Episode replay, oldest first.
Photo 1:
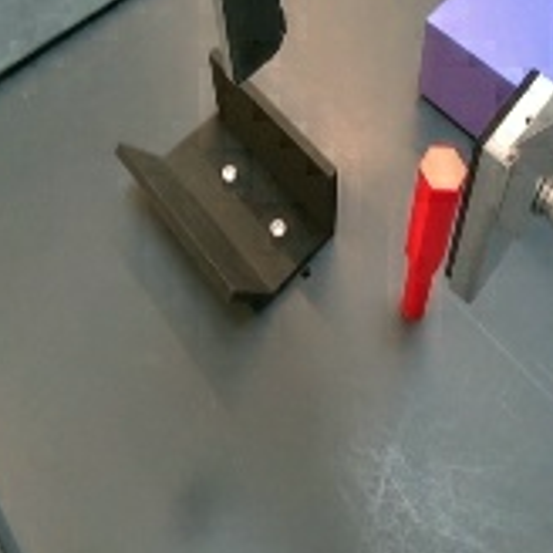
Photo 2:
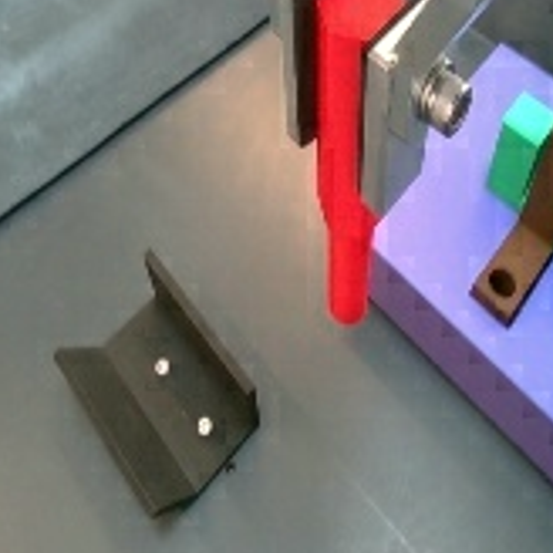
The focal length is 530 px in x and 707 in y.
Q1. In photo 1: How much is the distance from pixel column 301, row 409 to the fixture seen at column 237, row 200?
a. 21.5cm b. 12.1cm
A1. b

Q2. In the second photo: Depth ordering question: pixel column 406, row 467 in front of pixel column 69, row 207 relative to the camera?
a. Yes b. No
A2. a

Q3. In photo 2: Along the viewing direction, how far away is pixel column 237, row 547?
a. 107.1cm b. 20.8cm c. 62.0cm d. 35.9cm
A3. d

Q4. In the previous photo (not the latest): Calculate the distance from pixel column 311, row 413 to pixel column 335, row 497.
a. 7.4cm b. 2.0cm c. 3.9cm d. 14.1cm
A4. c

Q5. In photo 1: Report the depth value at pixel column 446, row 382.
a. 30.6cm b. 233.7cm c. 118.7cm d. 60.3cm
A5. a

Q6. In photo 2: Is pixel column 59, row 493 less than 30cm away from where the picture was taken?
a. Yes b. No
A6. b

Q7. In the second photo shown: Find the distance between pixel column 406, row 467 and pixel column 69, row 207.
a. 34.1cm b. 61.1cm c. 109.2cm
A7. a

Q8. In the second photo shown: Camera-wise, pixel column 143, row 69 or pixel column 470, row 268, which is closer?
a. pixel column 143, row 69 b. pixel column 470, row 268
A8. b

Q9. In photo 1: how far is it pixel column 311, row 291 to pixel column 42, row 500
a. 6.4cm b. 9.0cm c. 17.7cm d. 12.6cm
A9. c

